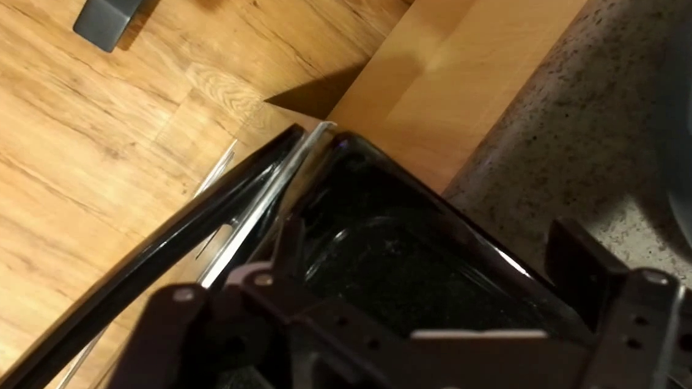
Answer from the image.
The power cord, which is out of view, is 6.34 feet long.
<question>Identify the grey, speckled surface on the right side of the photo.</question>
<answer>It looks like a countertop with a stone-like pattern.</answer>
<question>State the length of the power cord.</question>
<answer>6.34 feet</answer>
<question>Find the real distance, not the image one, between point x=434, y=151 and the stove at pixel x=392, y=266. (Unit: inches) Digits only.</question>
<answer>9.6</answer>
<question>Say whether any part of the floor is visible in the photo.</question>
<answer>Yes, it is.</answer>
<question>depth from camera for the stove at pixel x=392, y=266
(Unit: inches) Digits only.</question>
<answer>8.6</answer>
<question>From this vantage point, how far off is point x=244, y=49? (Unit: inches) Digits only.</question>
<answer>40.2</answer>
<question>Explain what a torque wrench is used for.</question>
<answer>It is used to tighten a bolt or nut to a specific torque.</answer>
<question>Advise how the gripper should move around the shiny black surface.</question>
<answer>Move slowly and avoid scraping or knocking it, since its glossy finish could be scratched.</answer>
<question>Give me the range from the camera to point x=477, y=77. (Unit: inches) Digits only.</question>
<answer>18.1</answer>
